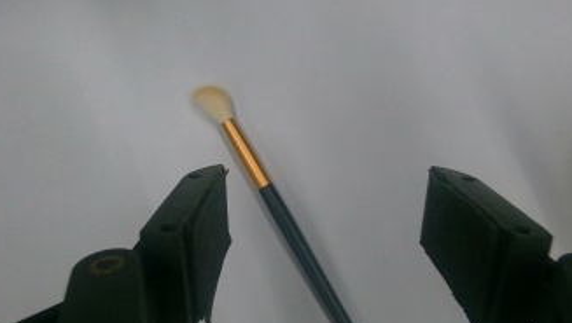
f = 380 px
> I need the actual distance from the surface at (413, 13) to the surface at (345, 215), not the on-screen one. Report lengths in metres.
0.111
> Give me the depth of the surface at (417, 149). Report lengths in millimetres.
185
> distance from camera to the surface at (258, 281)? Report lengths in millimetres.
170
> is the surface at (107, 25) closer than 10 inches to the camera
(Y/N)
Y.
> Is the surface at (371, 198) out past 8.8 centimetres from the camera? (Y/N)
Y.
